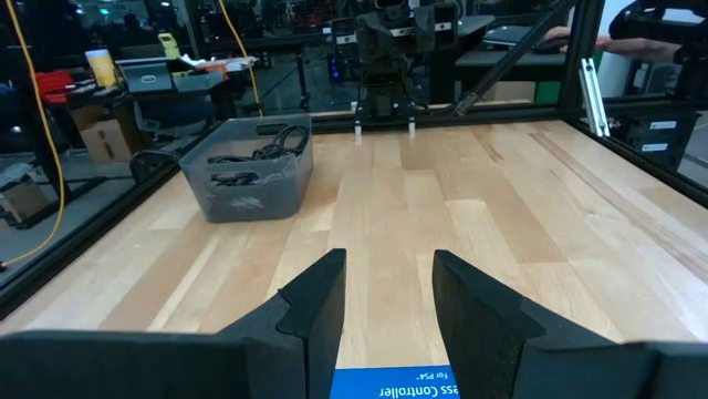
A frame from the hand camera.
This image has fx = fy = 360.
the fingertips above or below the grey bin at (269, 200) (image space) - below
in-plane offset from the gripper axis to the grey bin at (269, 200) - left 12.2 cm and down 9.5 cm
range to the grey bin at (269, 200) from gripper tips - 36.4 cm
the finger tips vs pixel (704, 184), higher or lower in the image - lower
